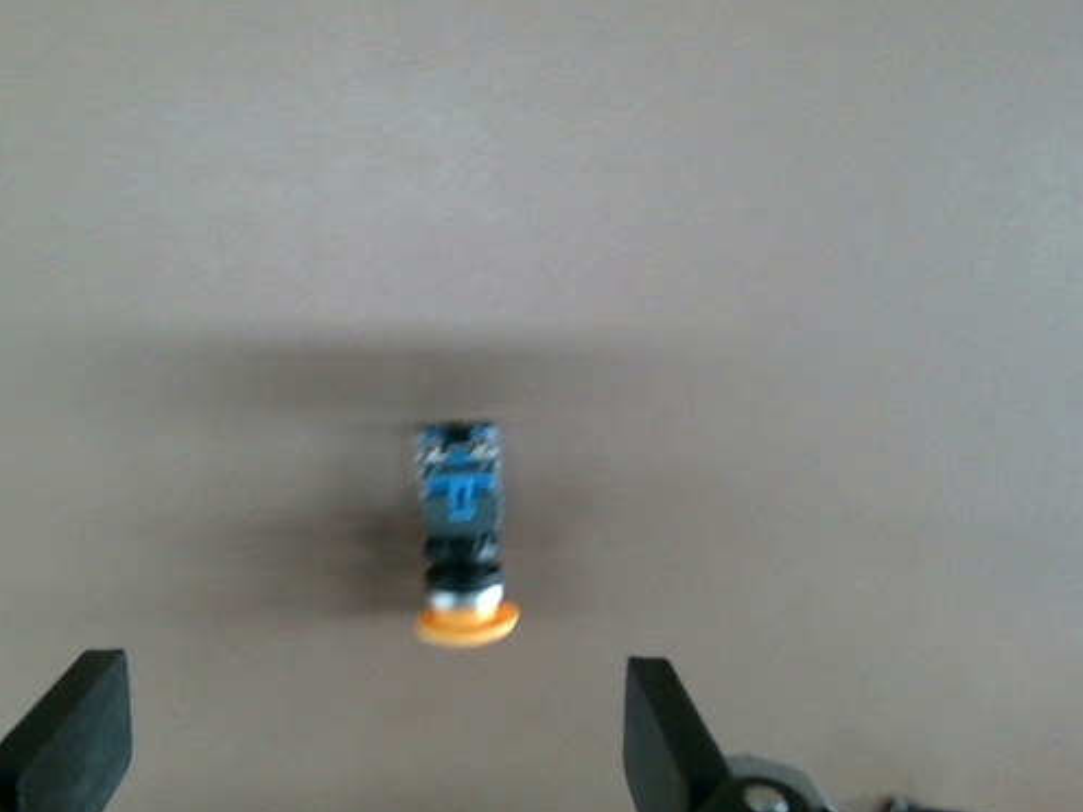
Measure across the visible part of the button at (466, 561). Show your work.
Physical size ≈ 8.2 cm
Opposite edges: (463, 423), (468, 647)
Apparent size = √((468 - 463)² + (647 - 423)²) = 224 px
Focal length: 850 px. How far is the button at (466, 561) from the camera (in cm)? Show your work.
Distance from the camera = focal length · physical size / apparent size = 850 · 8.2 / 224 = 31.1 cm
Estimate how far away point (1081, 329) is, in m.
0.34
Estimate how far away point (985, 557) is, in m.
0.35
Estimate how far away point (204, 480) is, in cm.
33.4
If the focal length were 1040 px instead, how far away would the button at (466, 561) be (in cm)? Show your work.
Distance from the camera = focal length · physical size / apparent size = 1040 · 8.2 / 224 = 38.1 cm
